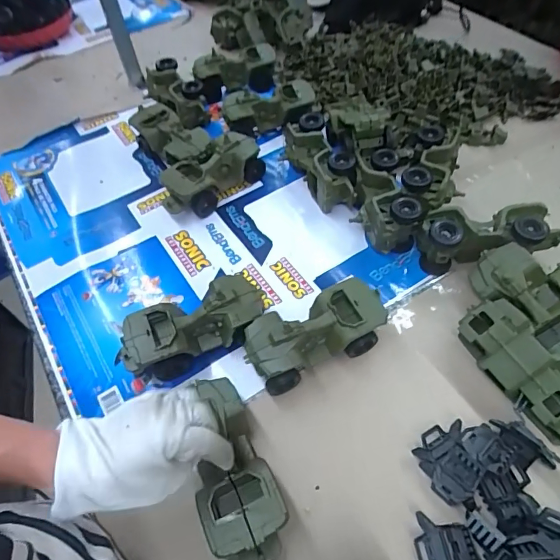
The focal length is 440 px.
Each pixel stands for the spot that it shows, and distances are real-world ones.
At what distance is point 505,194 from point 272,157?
40.9 cm

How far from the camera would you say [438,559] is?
1.422ft

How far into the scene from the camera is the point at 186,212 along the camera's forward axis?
72.0cm

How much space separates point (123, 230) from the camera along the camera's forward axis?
730 millimetres

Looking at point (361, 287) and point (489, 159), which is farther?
point (489, 159)

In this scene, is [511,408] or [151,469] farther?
[511,408]

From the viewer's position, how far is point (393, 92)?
0.842 meters

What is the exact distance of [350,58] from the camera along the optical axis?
88.3 centimetres

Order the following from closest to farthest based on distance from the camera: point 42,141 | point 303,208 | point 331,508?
point 331,508 < point 303,208 < point 42,141

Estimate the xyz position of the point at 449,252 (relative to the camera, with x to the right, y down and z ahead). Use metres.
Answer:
(0.236, -0.038, 0.604)

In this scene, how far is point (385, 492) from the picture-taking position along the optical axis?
1.565ft

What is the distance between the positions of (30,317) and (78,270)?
9.8 cm

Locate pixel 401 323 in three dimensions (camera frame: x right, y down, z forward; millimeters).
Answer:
(165, 59, 592)

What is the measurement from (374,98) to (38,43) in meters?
0.872

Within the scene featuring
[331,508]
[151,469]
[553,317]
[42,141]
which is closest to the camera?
[151,469]

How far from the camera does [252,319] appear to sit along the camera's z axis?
0.541m

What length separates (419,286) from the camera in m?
0.635

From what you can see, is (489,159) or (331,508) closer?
(331,508)

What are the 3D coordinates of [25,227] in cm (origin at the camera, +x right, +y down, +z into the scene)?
(-43.2, -8.9, 73.9)

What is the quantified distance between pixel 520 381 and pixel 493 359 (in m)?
0.036

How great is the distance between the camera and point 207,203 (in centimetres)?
71.9

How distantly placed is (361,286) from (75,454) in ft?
1.194

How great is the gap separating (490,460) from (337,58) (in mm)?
788
